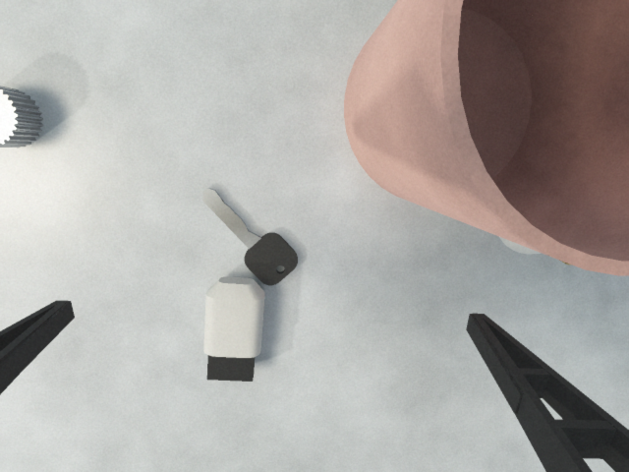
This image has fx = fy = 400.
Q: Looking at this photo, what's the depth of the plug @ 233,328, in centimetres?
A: That's 17.7 centimetres.
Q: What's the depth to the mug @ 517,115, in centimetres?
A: Approximately 17.9 centimetres.
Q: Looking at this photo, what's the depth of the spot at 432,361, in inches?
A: Approximately 8.1 inches.
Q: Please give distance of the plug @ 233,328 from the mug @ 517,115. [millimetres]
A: roughly 158 millimetres
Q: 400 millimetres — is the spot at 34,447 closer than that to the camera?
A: yes
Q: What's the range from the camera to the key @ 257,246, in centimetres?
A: Roughly 18.3 centimetres from the viewpoint.
